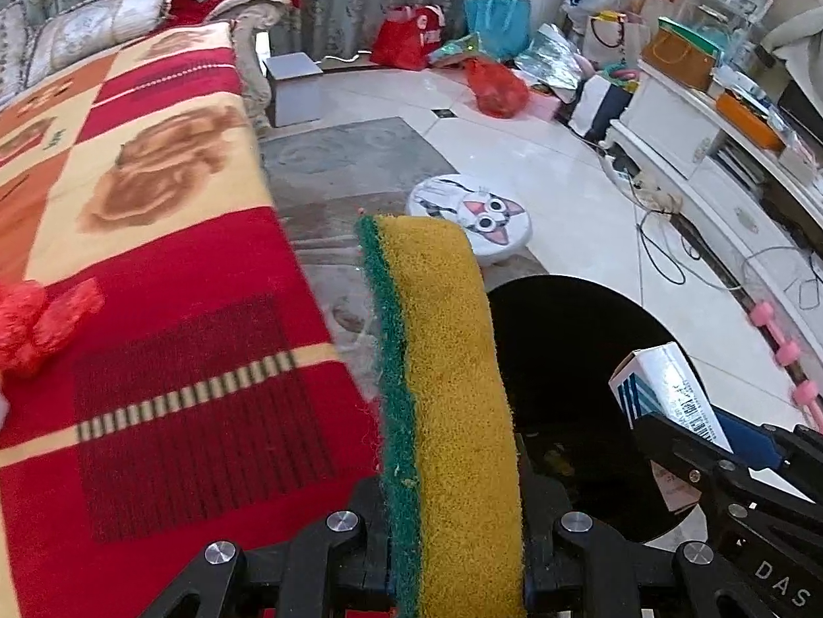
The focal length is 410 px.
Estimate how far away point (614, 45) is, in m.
1.330
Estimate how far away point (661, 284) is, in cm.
110.3
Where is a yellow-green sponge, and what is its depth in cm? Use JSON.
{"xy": [450, 467], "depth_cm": 7.5}
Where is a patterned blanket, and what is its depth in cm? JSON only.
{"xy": [200, 413], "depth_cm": 17.2}
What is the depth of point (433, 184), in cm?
83.5
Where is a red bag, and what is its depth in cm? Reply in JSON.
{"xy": [409, 32], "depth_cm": 150.0}
